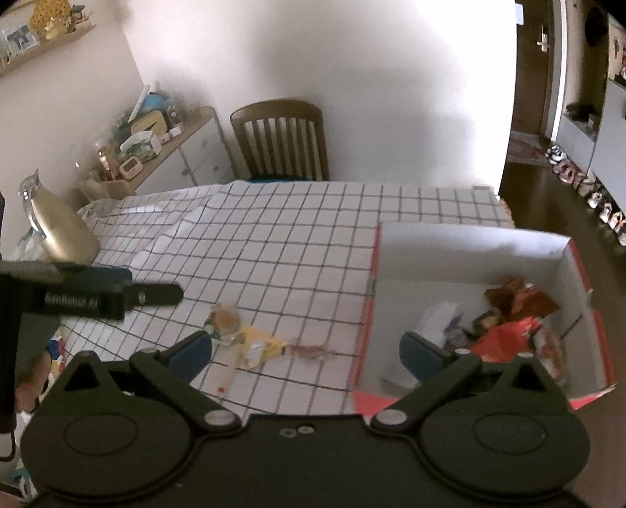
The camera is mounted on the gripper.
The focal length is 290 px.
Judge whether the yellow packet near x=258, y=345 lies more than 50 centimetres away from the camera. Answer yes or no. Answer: No.
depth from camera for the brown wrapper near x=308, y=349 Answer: 36.5 centimetres.
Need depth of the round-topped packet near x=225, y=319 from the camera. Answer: 39.2 centimetres.
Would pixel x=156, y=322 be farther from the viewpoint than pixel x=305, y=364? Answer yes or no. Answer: Yes.
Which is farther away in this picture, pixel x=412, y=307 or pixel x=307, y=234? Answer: Pixel x=307, y=234.
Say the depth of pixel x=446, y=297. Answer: 37.7 centimetres.
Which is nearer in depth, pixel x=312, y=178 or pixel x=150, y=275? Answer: Pixel x=150, y=275.
